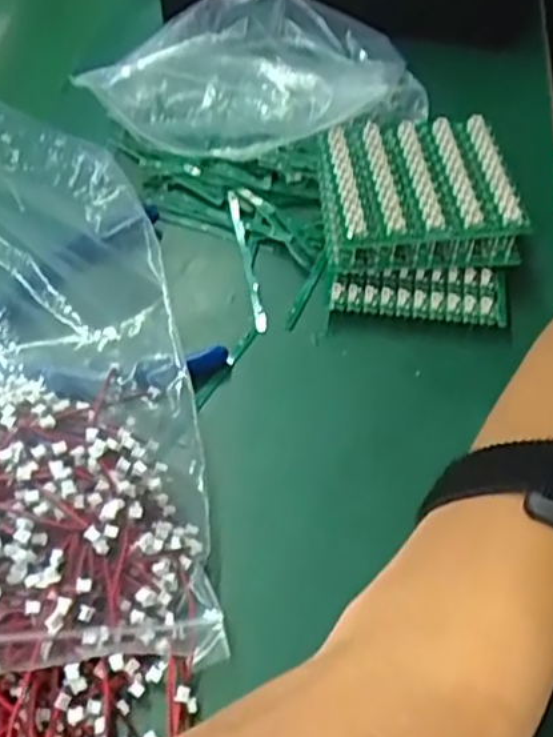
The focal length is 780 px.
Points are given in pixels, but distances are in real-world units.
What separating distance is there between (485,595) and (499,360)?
0.567 feet

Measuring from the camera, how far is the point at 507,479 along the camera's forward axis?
0.727ft

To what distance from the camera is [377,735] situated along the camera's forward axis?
6.65 inches

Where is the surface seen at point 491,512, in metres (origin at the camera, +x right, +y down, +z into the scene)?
(0.060, 0.040, 0.217)

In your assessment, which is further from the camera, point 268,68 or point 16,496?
point 268,68

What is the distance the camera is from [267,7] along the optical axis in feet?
1.36

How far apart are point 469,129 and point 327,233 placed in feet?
0.32

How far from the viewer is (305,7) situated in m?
0.41

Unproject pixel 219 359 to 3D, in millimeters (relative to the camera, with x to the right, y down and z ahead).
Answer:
(-25, -4, 346)

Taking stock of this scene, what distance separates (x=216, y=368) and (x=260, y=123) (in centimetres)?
15.3

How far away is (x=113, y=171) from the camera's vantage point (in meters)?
0.37

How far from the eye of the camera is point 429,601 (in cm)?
19.9

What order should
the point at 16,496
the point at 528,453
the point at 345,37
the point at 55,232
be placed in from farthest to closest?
the point at 345,37 → the point at 55,232 → the point at 16,496 → the point at 528,453

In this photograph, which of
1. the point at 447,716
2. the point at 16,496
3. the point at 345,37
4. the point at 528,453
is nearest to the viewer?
the point at 447,716

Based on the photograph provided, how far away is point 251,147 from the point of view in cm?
42.2

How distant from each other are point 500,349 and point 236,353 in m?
0.12

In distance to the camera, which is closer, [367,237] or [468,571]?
[468,571]

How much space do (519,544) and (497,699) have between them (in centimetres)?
4.2

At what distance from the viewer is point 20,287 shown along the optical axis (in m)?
0.30

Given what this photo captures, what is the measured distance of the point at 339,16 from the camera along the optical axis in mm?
412

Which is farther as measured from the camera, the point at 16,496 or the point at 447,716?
the point at 16,496

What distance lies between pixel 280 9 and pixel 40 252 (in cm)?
19.8

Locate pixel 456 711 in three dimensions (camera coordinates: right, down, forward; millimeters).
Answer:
(40, 77, 175)
